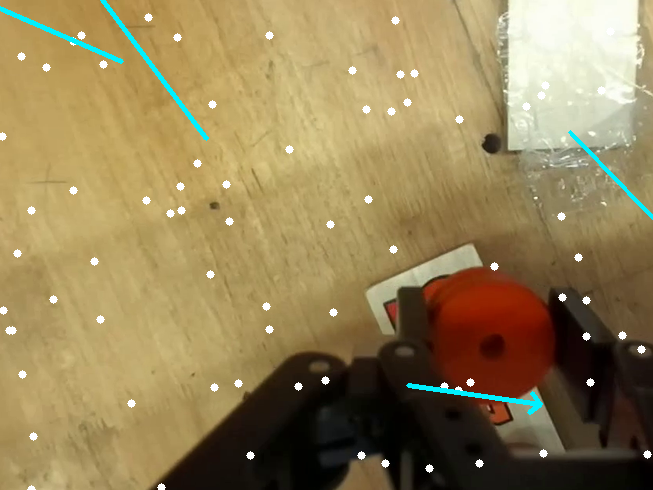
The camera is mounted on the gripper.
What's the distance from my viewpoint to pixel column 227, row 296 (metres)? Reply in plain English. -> I'd say 0.281m.
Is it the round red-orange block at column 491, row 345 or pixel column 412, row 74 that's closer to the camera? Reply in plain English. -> Going with the round red-orange block at column 491, row 345.
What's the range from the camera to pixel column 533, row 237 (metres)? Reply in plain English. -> 0.254m.
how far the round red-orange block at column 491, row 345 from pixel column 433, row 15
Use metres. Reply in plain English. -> Straight line: 0.163m.
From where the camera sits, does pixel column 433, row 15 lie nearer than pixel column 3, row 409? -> Yes.
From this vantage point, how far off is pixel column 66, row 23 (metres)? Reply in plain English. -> Its depth is about 0.286m.
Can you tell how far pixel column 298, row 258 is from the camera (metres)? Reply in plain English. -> About 0.274m from the camera.
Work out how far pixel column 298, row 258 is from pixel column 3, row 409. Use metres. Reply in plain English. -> They're about 0.169m apart.
